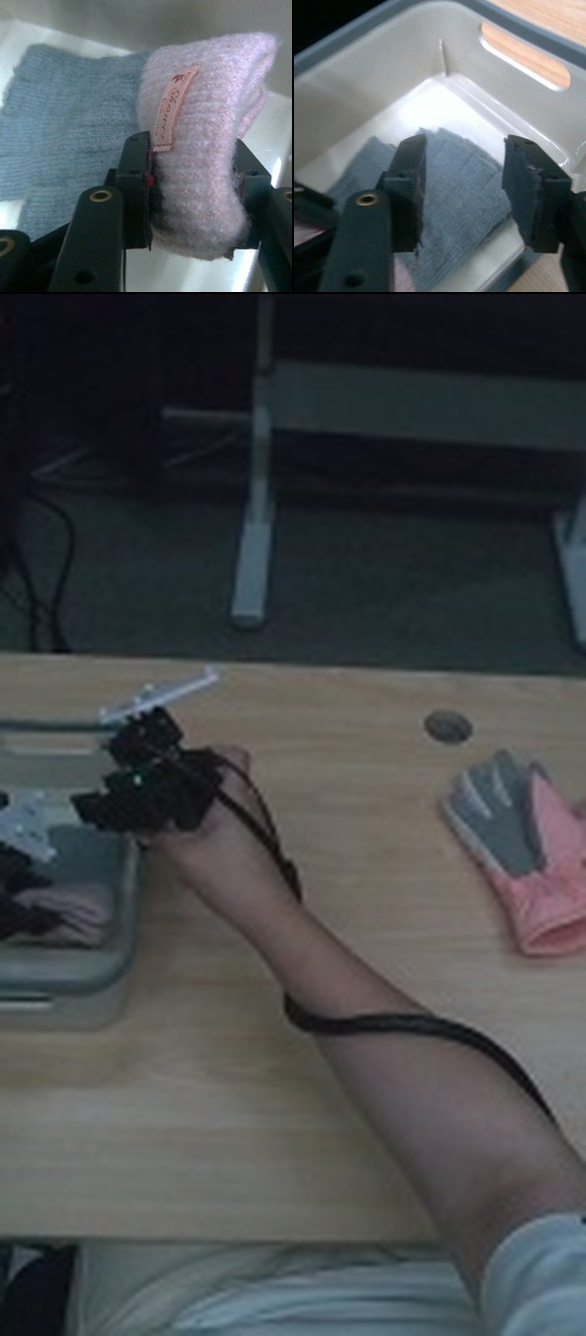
(1) How far away does the knitted glove at <63, 130> sit from the point where this was shot (cm)? Roughly is fine. Number only.
Solution: 13
(2) Is point <246, 184> or is point <3, 28> the farther one from the camera?
Solution: point <3, 28>
(3) How far away from the viewer does point <11, 177> sit (cm)? Roughly is fine. Number only.
Solution: 13
(4) Estimate how far from the lens point <173, 212> is. In cm, please. Roughly is fine. Number only.
Solution: 8
